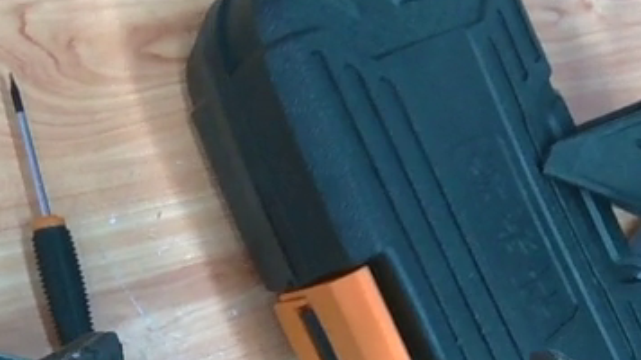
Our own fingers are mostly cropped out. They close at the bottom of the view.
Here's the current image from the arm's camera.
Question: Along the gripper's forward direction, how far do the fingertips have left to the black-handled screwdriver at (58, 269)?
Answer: 0.063 meters

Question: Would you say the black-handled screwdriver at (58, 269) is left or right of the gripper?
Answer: Left

